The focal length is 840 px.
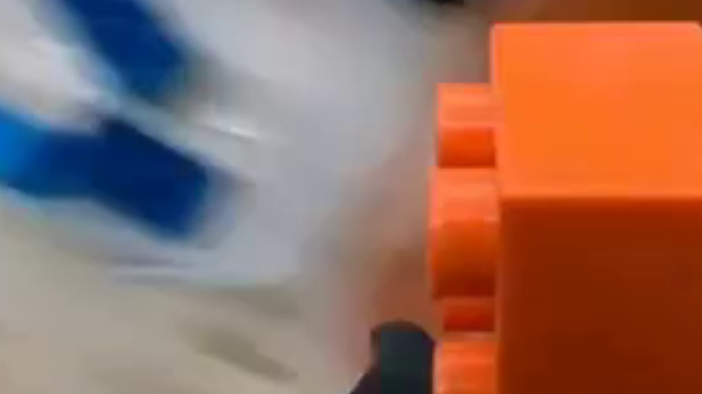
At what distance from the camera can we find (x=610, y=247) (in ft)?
0.170

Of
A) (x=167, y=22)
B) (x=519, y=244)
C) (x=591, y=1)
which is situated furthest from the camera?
(x=167, y=22)

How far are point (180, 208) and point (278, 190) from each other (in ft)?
0.117

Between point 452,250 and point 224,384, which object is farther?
point 224,384

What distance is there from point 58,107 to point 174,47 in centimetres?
6.5

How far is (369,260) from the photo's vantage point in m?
0.296

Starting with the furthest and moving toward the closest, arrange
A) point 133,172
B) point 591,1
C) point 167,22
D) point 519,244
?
1. point 167,22
2. point 133,172
3. point 591,1
4. point 519,244

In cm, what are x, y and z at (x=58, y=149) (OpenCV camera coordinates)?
(-10.3, -1.7, 31.2)

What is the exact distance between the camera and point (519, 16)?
0.220 m

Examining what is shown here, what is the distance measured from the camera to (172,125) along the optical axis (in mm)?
334

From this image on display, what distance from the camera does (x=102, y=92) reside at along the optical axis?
1.142ft

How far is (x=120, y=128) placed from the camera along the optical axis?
0.984ft

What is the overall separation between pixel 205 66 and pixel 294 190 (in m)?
0.065

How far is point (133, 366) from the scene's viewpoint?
0.311 meters

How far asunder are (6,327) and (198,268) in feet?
0.263

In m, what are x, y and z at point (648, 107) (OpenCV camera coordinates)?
(0.022, -0.007, 0.060)

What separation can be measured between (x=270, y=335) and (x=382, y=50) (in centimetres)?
11.2

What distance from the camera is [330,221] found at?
304mm

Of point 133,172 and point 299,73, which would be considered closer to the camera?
point 133,172

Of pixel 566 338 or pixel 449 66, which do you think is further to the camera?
pixel 449 66

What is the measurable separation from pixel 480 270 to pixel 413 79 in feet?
0.820

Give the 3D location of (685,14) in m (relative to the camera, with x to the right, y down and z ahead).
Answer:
(0.090, -0.049, 0.221)

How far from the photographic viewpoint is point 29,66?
0.363m
